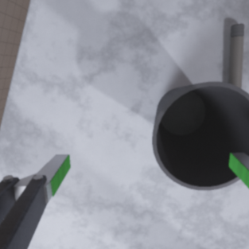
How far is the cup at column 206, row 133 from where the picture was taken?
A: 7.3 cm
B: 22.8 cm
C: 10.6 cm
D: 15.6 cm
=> B
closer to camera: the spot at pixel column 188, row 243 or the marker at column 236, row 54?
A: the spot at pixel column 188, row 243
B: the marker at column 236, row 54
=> B
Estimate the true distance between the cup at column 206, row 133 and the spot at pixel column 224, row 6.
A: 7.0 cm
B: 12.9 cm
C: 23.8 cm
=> B
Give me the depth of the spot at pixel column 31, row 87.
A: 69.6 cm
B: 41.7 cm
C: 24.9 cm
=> C
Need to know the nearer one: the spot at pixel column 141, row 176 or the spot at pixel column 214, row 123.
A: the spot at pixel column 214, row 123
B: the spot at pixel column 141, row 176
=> A
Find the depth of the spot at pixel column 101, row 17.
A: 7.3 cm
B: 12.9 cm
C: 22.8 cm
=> C
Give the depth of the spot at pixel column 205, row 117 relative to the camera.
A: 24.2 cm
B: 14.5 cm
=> A
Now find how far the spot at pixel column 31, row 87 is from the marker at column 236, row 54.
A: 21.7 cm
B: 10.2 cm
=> A
